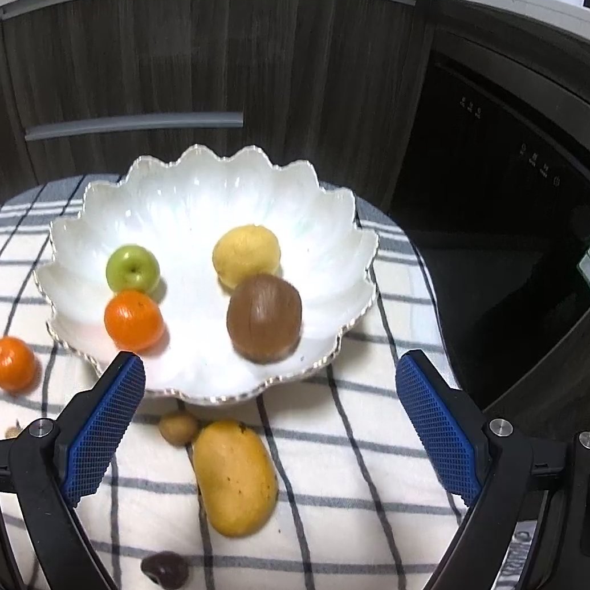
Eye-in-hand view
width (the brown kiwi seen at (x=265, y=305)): 5.4 cm.
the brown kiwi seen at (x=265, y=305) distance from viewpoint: 24.8 cm.
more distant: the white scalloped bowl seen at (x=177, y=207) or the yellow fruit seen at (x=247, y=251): The white scalloped bowl.
